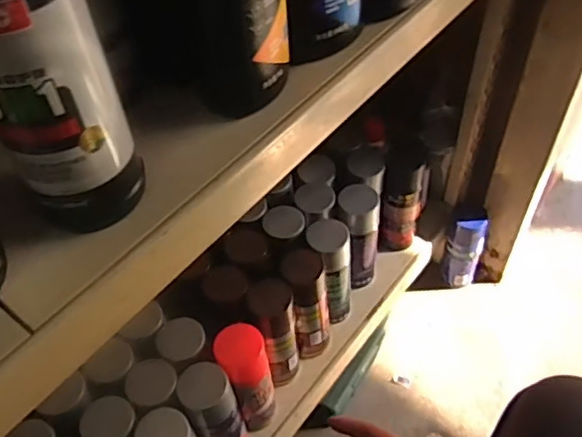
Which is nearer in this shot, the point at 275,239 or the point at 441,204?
the point at 275,239

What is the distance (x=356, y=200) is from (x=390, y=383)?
1.195 ft

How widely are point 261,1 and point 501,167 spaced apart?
696mm

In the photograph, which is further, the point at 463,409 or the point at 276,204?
the point at 463,409

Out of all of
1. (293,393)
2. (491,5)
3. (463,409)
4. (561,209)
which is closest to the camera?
(491,5)

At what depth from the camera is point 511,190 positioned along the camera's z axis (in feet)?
3.405

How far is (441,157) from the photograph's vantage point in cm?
102.0

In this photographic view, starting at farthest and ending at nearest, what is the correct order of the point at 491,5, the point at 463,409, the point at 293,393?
1. the point at 463,409
2. the point at 293,393
3. the point at 491,5

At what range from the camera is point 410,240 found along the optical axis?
103.9 cm

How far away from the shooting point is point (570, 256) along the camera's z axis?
1.186 meters

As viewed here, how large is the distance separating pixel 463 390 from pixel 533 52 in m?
0.590

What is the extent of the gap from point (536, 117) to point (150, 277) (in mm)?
712

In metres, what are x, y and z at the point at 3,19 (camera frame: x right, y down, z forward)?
(-0.148, -0.103, 0.306)

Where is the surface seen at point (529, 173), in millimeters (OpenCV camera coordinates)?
(398, -75, 990)

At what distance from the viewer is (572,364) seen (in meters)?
1.062

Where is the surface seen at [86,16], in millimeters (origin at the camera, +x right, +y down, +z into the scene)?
(-123, -122, 359)

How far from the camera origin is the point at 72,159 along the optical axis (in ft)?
1.250

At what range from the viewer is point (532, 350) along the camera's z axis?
1.090 m

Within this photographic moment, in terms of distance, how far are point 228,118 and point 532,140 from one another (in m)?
0.623

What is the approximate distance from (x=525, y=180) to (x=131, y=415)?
28.51 inches

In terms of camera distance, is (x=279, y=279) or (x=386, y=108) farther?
(x=386, y=108)

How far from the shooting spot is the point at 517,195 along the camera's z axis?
1038 millimetres

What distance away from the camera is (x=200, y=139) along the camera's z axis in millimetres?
485
